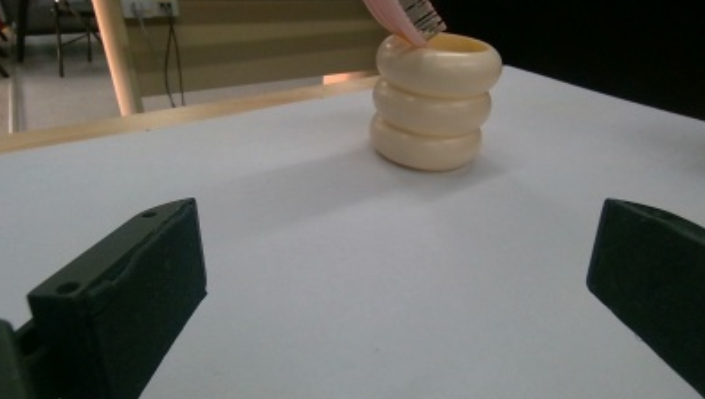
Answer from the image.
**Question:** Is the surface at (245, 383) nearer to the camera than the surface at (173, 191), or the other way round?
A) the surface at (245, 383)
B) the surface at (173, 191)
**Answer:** A) the surface at (245, 383)

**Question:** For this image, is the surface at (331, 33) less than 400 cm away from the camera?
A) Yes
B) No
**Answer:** A) Yes

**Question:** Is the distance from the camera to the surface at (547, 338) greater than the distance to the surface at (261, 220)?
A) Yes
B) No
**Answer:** B) No

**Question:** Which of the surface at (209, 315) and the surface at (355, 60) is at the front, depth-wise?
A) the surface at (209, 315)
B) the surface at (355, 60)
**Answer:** A) the surface at (209, 315)

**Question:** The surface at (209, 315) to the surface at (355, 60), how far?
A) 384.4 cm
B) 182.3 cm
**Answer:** B) 182.3 cm

